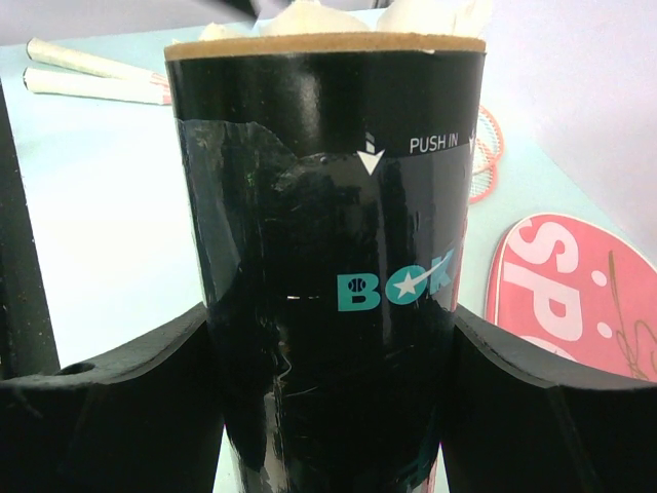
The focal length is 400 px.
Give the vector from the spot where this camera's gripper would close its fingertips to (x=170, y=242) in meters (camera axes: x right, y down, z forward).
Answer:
(-0.175, -0.023, 0.286)

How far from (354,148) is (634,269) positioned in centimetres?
59.7

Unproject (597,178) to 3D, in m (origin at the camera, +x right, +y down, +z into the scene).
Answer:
(0.386, -0.103, 0.578)

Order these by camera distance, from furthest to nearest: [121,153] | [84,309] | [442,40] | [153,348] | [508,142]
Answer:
[508,142] → [121,153] → [84,309] → [153,348] → [442,40]

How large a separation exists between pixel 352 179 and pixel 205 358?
48 mm

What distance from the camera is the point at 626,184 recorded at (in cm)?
54.7

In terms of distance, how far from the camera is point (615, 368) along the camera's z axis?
43.1 centimetres

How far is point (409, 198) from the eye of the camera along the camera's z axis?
71 mm

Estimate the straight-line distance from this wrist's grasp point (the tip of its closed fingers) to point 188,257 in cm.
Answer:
32.0

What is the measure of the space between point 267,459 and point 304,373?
31mm

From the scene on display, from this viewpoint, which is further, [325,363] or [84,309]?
[84,309]

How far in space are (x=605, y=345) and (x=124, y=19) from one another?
822 mm

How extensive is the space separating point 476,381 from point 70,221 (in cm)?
48.1

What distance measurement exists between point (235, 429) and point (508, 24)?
72.4cm

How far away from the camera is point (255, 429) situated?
3.67 inches

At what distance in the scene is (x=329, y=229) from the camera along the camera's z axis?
0.07 metres

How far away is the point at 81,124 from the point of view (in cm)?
50.6

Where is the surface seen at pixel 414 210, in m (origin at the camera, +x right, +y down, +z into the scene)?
(0.015, -0.007, 0.072)

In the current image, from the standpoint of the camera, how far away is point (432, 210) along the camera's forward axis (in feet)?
0.24

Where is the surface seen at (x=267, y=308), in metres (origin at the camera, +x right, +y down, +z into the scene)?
(-0.013, 0.012, 0.078)

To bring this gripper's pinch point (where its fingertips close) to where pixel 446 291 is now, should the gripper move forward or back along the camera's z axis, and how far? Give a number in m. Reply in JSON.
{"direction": "back", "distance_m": 0.062}

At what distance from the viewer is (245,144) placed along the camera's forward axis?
0.216 feet

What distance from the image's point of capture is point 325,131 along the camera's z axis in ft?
0.21

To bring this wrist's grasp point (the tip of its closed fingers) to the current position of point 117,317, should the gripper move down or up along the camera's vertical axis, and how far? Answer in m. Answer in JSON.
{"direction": "down", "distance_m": 0.049}

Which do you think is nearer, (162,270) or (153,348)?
(153,348)

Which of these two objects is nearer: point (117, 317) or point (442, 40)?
point (442, 40)

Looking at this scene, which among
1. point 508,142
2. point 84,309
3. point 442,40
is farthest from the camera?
point 508,142
